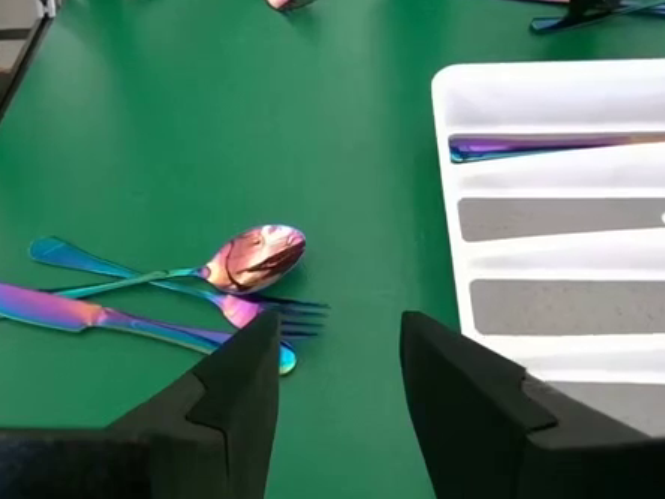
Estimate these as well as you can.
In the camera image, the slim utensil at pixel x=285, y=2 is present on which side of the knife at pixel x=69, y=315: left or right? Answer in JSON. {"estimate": "right"}
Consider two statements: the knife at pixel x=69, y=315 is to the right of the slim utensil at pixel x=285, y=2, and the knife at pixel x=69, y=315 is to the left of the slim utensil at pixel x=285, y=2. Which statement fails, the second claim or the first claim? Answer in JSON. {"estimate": "the first claim"}
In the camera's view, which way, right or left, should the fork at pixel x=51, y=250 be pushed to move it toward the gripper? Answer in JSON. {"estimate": "right"}
